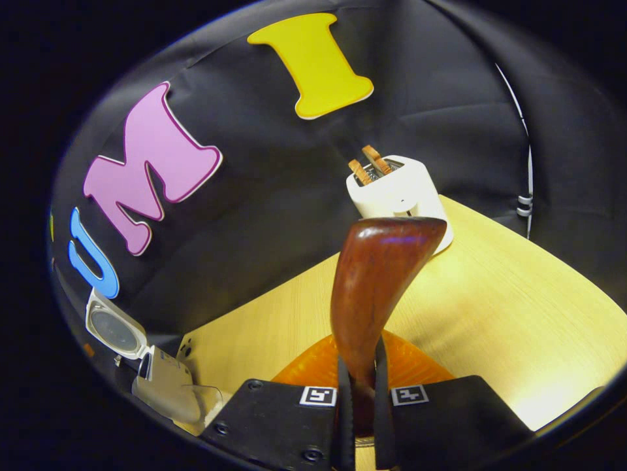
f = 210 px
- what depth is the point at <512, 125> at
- Its depth is about 251 mm.
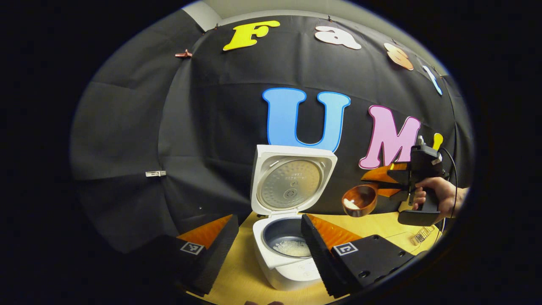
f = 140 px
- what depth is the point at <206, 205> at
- Its depth is about 629 mm.
